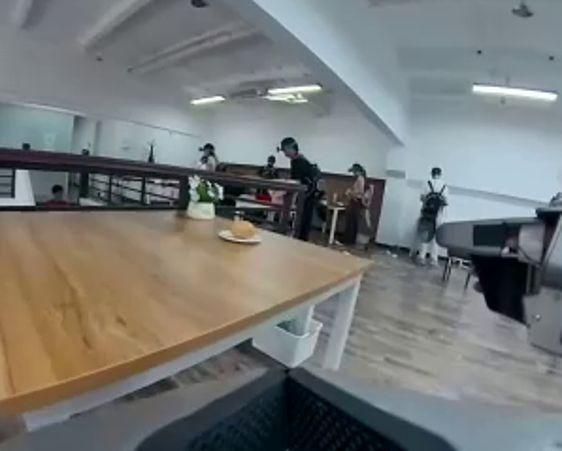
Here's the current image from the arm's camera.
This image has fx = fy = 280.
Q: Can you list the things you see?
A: I see a wooden table, a bread roll on a plate, a potted plant, a white bin, a dark railing, ceiling lights and several people.
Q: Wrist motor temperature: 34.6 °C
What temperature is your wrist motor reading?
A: 34.6 °C
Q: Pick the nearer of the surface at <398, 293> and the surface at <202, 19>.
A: The surface at <398, 293>
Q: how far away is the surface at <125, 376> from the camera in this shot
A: 0.29 meters
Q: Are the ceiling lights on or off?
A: They are on.
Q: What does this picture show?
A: A wooden table with a plate of bread and a potted plant stands in a large white room where several people are standing in the background.
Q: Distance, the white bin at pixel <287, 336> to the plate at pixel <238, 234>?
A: 0.75 meters
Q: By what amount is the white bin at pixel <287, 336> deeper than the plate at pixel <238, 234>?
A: 0.47 meters
